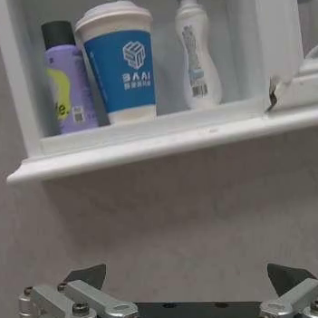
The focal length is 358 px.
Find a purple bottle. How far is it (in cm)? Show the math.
Position in the image: (63, 90)
Opposite edges: (56, 22), (79, 130)
Span in the image = √((79 - 56)² + (130 - 22)²) = 110 px
True span ≈ 11.9 cm
Distance from the camera = focal length · true span / span in the image = 358 · 11.9 / 110 = 38.7 cm
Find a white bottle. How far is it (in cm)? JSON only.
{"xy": [195, 48], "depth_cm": 42.9}
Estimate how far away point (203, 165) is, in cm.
52.4
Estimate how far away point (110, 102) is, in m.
0.407
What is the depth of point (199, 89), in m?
0.437
